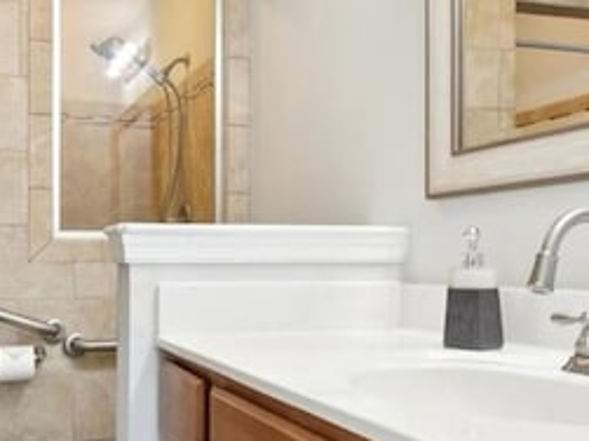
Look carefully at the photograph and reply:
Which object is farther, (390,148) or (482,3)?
(390,148)

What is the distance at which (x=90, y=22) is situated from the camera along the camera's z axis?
7.65 ft

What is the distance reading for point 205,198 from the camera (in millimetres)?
2444

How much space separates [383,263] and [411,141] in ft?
0.90

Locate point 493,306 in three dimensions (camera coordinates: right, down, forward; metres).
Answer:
(0.32, 0.14, 1.21)

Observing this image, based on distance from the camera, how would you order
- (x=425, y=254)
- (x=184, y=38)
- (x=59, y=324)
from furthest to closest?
(x=184, y=38) → (x=59, y=324) → (x=425, y=254)

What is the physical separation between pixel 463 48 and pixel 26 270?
141 cm

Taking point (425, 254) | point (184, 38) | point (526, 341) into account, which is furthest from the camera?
point (184, 38)

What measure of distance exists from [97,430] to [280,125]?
1131 millimetres

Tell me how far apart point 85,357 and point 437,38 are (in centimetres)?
141

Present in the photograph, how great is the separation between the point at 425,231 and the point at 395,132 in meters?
0.26

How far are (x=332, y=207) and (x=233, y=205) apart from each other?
620 millimetres

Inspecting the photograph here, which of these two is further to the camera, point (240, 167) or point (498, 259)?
point (240, 167)

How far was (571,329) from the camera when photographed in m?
1.17

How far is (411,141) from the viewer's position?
1597mm

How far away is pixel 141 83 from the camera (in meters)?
2.40

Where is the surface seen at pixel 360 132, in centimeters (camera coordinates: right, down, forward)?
(15, -21, 180)

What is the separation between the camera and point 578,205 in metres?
1.19

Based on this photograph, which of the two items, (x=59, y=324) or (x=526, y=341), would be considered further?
(x=59, y=324)

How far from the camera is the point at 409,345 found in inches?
48.7

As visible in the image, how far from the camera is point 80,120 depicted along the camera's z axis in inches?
89.7

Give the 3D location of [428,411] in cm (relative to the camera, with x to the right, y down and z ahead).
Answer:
(13, 19, 69)

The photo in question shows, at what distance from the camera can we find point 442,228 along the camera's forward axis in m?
1.48
